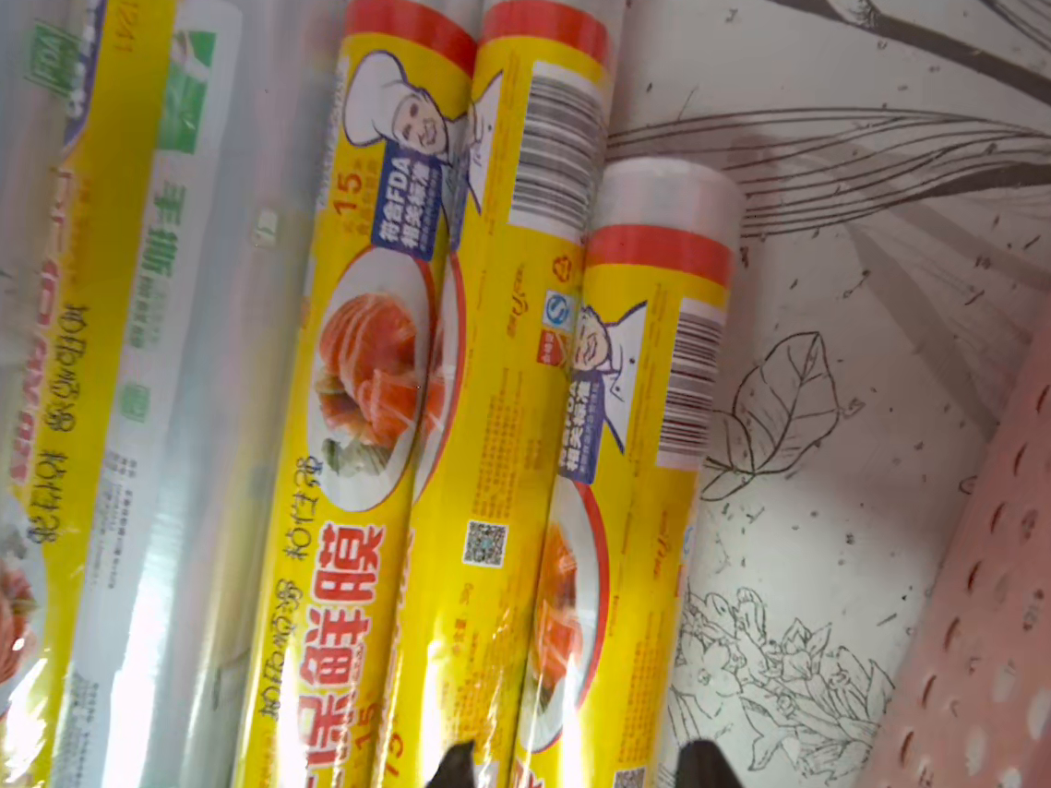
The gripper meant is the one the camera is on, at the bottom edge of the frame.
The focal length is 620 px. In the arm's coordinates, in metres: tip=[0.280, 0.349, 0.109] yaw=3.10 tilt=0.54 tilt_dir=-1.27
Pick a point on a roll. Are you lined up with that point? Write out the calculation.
Roll: at (664, 234)
Spot straight below the gripper: (629, 658)
Gap right in the image ≈ 0.008 m
Gap up in the image ≈ 0.097 m
Image right, in the arm's axes = (cos(yaw), sin(yaw)) = (cos(3.10), sin(3.10)) = (-0.999, 0.042)
Image up, in the arm's axes = (-sin(yaw), cos(yaw)) = (-0.042, -0.999)
Move = gap right · image right + gap up · image up = 0.008 · (-0.999, 0.042) + 0.097 · (-0.042, -0.999) = (-0.012, -0.097) m
Goal = tip + move = (0.280, 0.349) + (-0.012, -0.097) = (0.268, 0.252) m
Length of the move = √((-0.012)² + (-0.097)²) = 0.098 m
Lined up (within 0.02 m)? 0.098 ≥ 0.02, so no
